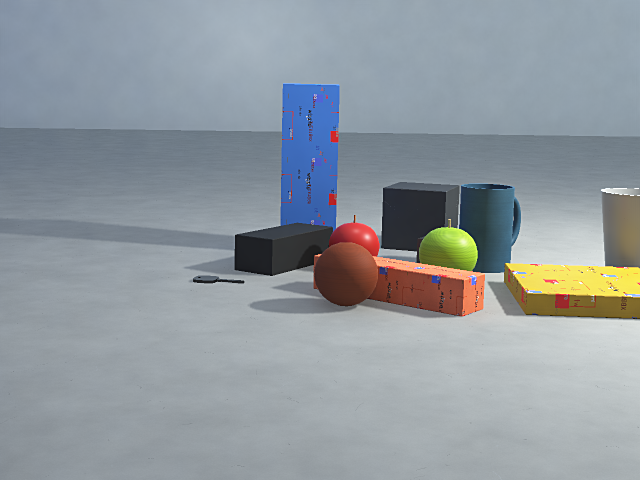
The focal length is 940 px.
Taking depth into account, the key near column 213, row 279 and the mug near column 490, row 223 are 351 mm apart.
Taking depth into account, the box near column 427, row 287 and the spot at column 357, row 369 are 228 mm apart.
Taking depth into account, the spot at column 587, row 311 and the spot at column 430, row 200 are 385 mm apart.
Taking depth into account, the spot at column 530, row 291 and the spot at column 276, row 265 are 317 mm apart.
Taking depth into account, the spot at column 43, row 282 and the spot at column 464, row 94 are 3784 mm apart.
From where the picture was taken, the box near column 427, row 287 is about 975 mm away.
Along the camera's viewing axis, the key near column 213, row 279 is 1089 mm out.
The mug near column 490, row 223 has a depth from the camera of 1172 mm.
